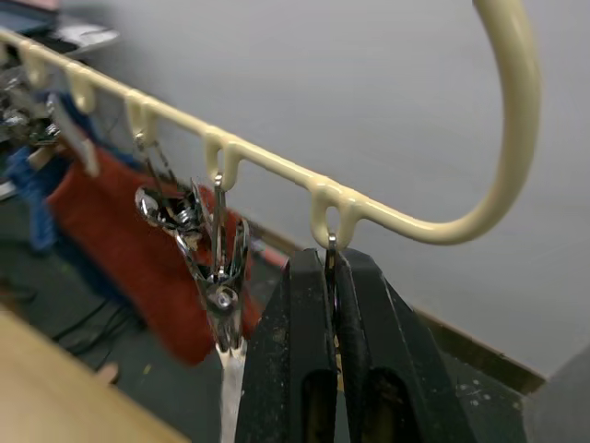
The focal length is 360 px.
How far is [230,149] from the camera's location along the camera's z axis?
122mm

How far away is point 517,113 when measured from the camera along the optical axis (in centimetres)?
7.8

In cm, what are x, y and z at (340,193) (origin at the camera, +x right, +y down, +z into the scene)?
(1.3, -0.7, 10.5)

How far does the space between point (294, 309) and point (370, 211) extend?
0.042m

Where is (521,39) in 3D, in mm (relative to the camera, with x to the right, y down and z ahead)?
(43, -34, 68)

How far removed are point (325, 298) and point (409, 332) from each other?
18mm

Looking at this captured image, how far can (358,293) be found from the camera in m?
0.076

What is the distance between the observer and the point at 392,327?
6.8cm

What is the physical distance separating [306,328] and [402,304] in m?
0.022

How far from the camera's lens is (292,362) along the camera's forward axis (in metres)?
0.061

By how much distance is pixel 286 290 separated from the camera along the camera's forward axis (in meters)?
0.078

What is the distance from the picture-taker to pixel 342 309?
0.075 meters

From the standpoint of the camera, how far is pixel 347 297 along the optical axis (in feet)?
0.250

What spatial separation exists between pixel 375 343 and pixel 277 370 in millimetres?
18

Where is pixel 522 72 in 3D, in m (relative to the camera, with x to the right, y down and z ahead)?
(0.046, -0.030, 0.073)

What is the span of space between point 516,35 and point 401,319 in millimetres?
59

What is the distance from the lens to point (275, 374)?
6.2 centimetres
